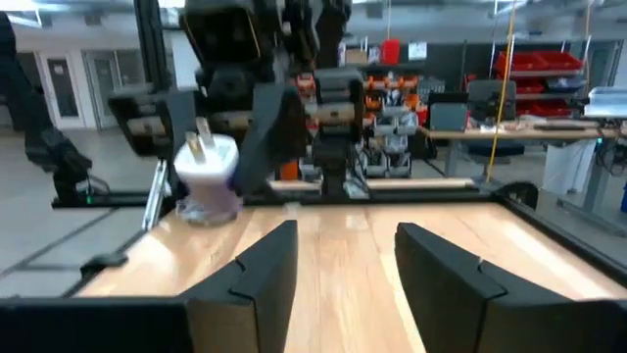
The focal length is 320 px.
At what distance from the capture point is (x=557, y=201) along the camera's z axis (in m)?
2.90

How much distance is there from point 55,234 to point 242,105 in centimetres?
296.8

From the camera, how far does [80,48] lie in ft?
15.63

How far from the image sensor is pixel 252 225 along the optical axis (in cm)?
61.0

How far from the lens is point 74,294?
413 millimetres

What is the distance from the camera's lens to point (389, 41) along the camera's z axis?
215.8 cm

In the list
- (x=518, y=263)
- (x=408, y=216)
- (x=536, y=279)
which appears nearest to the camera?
(x=536, y=279)

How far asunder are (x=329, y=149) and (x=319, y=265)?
0.932 ft

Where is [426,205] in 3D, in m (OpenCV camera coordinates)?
(0.240, 0.057, 0.686)

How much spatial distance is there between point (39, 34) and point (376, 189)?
6152mm

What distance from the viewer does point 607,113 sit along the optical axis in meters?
2.17

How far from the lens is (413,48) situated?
4690mm

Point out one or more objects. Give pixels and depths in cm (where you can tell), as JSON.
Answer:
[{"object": "white-and-blue plug adapter", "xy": [209, 176]}, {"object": "wooden tabletop", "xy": [342, 230], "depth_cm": 58.1}]

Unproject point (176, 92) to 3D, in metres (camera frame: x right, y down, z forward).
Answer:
(-0.095, -0.059, 0.215)

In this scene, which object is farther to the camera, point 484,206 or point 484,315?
point 484,206

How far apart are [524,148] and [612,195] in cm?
79.3

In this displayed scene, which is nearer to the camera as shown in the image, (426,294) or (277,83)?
(426,294)

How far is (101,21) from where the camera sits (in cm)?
468.6
